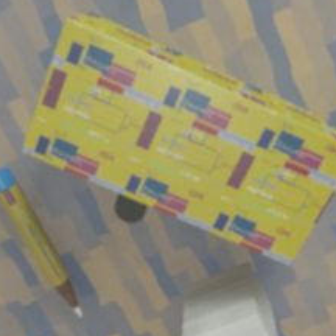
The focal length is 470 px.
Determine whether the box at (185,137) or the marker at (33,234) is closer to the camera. the box
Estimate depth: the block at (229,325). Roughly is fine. 12 inches
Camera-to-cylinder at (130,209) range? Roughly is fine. 11 inches
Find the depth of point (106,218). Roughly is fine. 13 inches
